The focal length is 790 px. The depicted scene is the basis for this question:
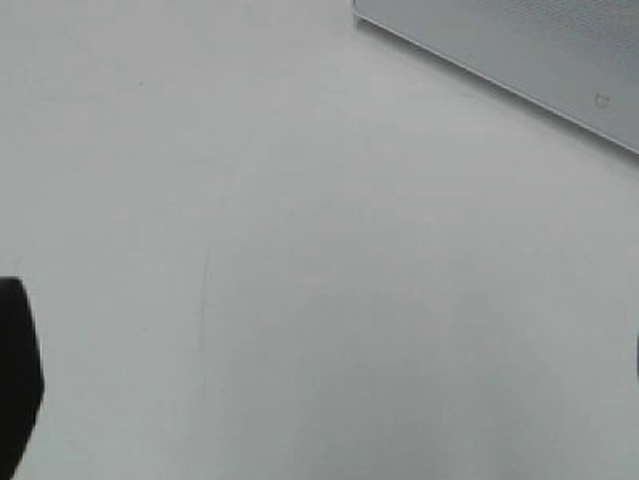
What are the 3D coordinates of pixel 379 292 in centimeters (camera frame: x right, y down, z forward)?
(3.1, 2.7, 40.9)

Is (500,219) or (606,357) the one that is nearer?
(606,357)

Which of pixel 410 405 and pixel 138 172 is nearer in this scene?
pixel 410 405

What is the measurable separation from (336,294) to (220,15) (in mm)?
236

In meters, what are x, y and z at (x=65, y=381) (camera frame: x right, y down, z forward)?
(-0.118, 0.065, 0.382)

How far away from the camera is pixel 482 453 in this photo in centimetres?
36.2

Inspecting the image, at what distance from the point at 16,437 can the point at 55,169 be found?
1.191ft

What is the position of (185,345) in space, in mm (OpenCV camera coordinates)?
(-64, 51, 392)

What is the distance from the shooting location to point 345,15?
0.537m

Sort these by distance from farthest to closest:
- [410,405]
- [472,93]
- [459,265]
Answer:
[472,93] > [459,265] > [410,405]

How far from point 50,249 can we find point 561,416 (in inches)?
10.56

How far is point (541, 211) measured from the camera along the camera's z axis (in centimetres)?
43.9

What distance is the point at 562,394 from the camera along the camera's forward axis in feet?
1.240

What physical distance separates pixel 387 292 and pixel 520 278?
70 mm

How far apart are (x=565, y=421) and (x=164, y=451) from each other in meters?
0.181

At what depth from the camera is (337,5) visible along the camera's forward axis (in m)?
0.544

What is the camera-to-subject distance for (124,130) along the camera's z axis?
47.4cm

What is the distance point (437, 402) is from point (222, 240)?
0.461 ft

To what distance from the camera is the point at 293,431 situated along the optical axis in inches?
14.49

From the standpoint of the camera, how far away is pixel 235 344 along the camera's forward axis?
39.3 cm

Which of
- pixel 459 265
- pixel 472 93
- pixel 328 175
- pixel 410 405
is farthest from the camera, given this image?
pixel 472 93

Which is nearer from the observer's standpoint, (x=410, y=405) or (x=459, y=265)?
(x=410, y=405)

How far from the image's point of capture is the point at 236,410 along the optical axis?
37.3cm
